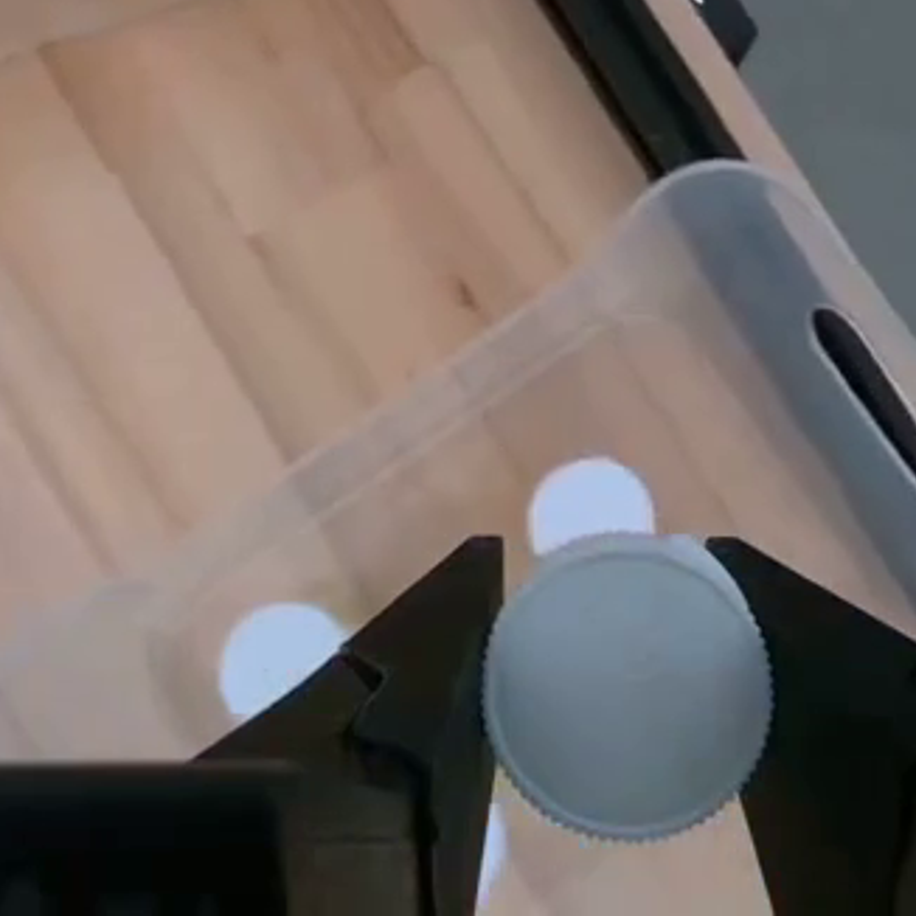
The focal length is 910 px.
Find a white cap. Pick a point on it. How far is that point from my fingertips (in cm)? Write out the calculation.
Where the fingertips would meet: pixel (617, 566), depth ≈ 10.9 cm
White cap: pixel (625, 661), depth ≈ 7.0 cm
Forward = object depth - fingertip depth = 7.0 - 10.9 = -3.9 cm
Right of the fingertips ≈ -0.3 cm
Down from the fingertips ≈ 0.1 cm
Distance = √(forward² + right² + down²) = √((-3.9)² + (-0.3)² + 0.1²) = 3.9 cm
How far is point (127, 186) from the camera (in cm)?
24.9
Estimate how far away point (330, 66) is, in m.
0.257
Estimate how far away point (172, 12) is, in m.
0.257
